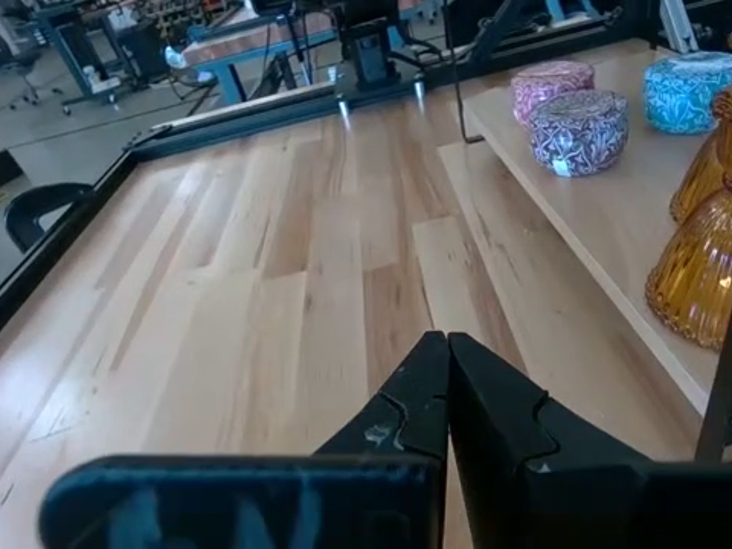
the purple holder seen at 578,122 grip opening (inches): 2.4
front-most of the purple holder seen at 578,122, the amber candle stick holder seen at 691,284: amber candle stick holder
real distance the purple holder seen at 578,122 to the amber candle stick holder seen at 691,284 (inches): 5.6
